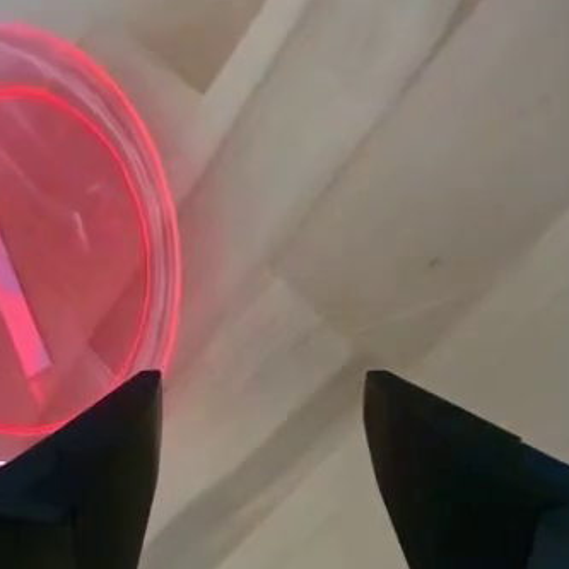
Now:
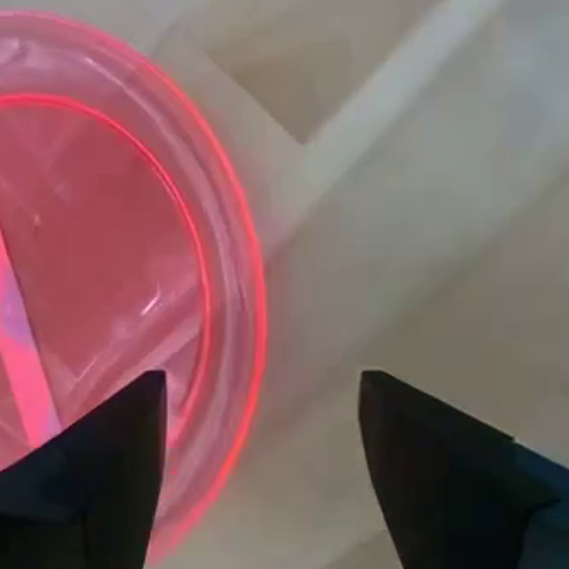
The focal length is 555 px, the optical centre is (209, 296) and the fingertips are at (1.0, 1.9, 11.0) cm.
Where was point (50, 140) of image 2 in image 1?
[13, 128]
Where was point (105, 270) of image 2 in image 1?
[67, 230]
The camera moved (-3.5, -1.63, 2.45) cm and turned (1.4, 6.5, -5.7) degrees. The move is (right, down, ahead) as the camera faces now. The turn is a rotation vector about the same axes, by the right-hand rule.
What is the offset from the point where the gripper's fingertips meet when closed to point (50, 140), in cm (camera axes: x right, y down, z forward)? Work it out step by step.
Same point in image 1: (13, 128)
Lens distortion: small
With the camera's turn undone = (13, 128) rotated by (-1.4, -6.5, 5.7) degrees = (-41, 113)
Parallax in x = -41 - 50 = -91 px
Pixels from centre = -41 - 209 = -250 px
Depth = (focal length × move right - pixels from centre × move ahead) / parallax = (555 × (-3.5) - (-250) × 2.45) / (-91) = (-1942.5 - (-612.5)) / (-91) = -1330 / (-91) = 14.6 cm
Right of the camera = (x - centre x) × depth / focal length = (50 - 209) × 14.6 / 555 = -4.2 cm
Down from the camera = (y - centre y) × depth / focal length = (140 - 296) × 14.6 / 555 = -4.1 cm
From the fingertips = (right, down, depth) - fingertips = (-4.2, -4.1, 14.6) - (1.0, 1.9, 11.0) = (-5.2, -6.0, 3.6) cm
Between the fingers? no
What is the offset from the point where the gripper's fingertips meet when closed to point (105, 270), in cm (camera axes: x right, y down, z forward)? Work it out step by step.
Same point in image 1: (67, 230)
Lens distortion: small
With the camera's turn undone = (67, 230) rotated by (-1.4, -6.5, 5.7) degrees = (5, 224)
Parallax in x = 5 - 105 = -100 px
Pixels from centre = 5 - 209 = -204 px
Depth = (focal length × move right - pixels from centre × move ahead) / parallax = (555 × (-3.5) - (-204) × 2.45) / (-100) = (-1942.5 - (-499.8)) / (-100) = -1442.7 / (-100) = 14.4 cm
Right of the camera = (x - centre x) × depth / focal length = (105 - 209) × 14.4 / 555 = -2.7 cm
Down from the camera = (y - centre y) × depth / focal length = (270 - 296) × 14.4 / 555 = -0.7 cm
From the fingertips = (right, down, depth) - fingertips = (-2.7, -0.7, 14.4) - (1.0, 1.9, 11.0) = (-3.7, -2.6, 3.4) cm
Between the fingers? no
